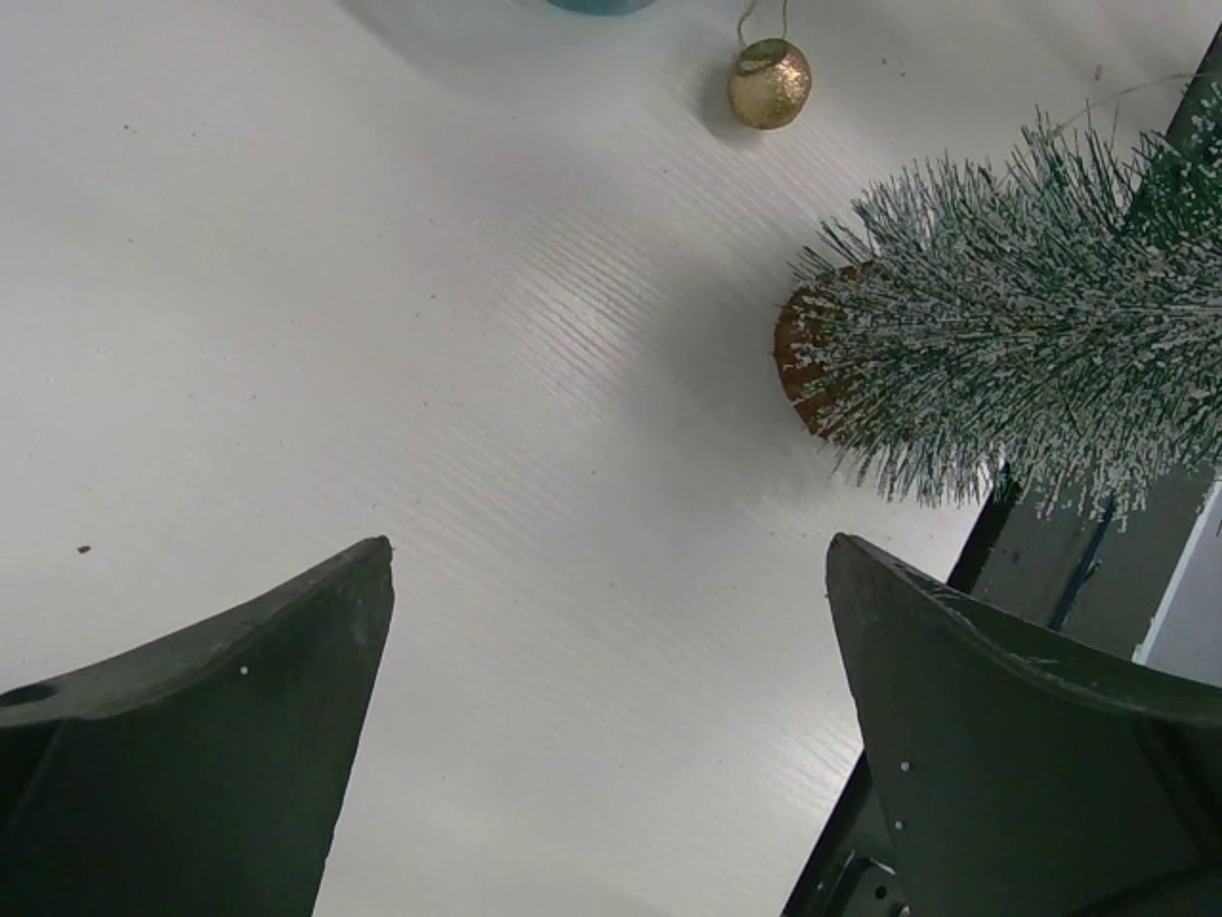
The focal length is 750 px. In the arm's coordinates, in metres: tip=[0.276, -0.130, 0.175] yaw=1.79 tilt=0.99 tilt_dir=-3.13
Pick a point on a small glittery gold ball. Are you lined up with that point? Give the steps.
Small glittery gold ball: at (770, 77)
Going straight down, the gripper lands at: (493, 536)
Gap right in the picture ≈ 0.115 m
Gap up in the picture ≈ 0.200 m
Picture right, in the arm's axes = (cos(yaw), sin(yaw)) = (cos(1.79), sin(1.79)) = (-0.217, 0.976)
Picture up, in the arm's axes = (-sin(yaw), cos(yaw)) = (-0.976, -0.217)
Move = gap right · picture right + gap up · picture up = 0.115 · (-0.217, 0.976) + 0.200 · (-0.976, -0.217) = (-0.220, 0.069) m
New position = tip + move = (0.276, -0.130) + (-0.220, 0.069) = (0.056, -0.061) m
Distance to move = √((-0.220)² + 0.069²) = 0.231 m
Lined up (within 0.02 m)? 0.231 ≥ 0.02, so no
